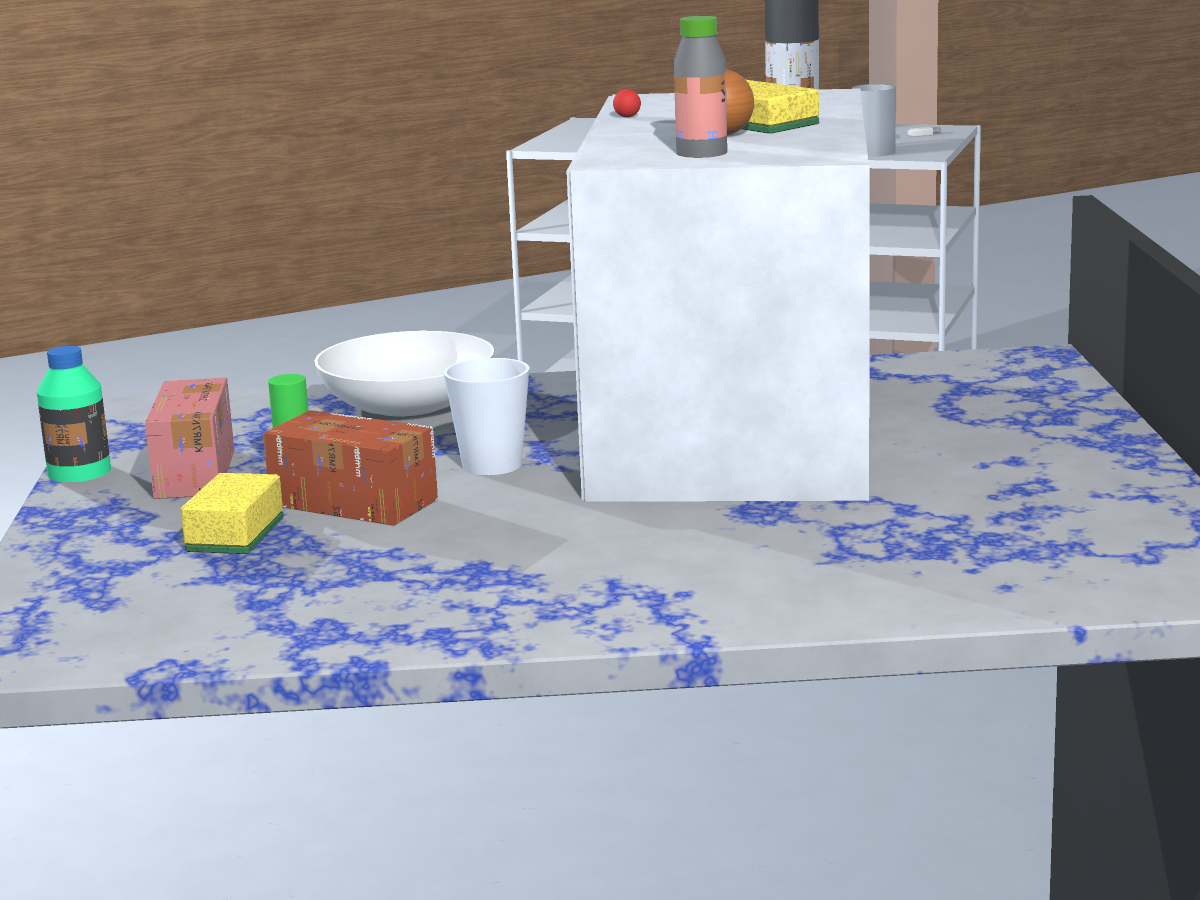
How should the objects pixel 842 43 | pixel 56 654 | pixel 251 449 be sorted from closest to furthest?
pixel 56 654 < pixel 251 449 < pixel 842 43

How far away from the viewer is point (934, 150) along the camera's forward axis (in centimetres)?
330.2

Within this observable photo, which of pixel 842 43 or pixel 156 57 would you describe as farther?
pixel 842 43

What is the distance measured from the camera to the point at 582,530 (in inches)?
67.65

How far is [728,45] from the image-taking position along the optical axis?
559.3cm

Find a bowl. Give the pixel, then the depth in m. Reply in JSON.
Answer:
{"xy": [397, 364], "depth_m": 2.124}

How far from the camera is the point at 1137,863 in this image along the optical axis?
6.664 feet

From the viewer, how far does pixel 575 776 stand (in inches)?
112.29

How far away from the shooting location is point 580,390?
175.0 centimetres

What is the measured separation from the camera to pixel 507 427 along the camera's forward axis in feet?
6.042

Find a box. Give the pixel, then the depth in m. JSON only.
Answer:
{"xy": [353, 466], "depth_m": 1.747}

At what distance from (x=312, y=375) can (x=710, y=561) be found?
3.183 metres

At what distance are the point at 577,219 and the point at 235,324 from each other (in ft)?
11.769

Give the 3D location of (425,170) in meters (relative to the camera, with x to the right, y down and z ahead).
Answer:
(-0.444, -0.711, 5.312)

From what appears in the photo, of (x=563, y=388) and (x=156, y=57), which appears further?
(x=156, y=57)

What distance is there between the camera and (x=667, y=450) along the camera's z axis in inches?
69.30

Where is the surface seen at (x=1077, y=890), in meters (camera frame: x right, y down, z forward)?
(0.518, 0.478, 2.268)

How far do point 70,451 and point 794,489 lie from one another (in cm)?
65.0

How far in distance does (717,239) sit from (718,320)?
0.224 ft
